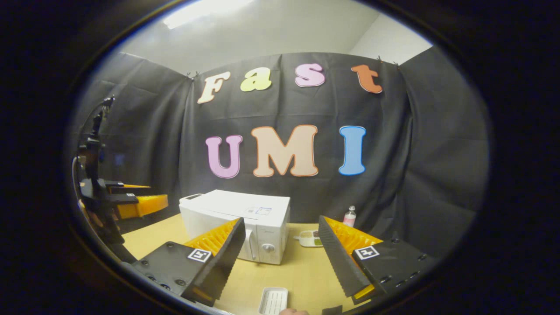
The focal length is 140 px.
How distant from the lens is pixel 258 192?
81.9 centimetres

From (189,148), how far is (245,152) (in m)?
0.503

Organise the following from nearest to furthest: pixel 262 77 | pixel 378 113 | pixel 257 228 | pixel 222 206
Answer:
pixel 257 228 → pixel 222 206 → pixel 378 113 → pixel 262 77

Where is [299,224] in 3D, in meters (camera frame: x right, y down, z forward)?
(0.116, 0.437, 0.759)

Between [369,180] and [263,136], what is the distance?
27.06 inches

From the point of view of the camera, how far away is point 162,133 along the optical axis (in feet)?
2.643

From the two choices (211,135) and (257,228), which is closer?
(257,228)

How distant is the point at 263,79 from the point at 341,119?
0.606 meters

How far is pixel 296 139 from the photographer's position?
2.510 feet

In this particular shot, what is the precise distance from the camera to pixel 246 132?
82.7 centimetres

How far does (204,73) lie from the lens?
92.1cm

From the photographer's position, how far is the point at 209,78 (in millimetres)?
902

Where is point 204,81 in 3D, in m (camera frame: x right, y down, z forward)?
(-0.680, -0.802, 0.912)

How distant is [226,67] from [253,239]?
1350 mm

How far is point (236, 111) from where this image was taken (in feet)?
2.761

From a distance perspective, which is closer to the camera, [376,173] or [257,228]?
[257,228]

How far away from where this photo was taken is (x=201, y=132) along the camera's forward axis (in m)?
0.892

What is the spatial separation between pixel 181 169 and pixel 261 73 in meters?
1.060

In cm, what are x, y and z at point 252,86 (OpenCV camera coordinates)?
(-19.3, -57.8, 82.9)

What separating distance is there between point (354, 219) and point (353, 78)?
96.0cm

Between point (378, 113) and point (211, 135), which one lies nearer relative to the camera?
point (378, 113)

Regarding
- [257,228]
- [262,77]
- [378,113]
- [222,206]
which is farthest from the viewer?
[262,77]

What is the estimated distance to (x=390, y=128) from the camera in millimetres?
631
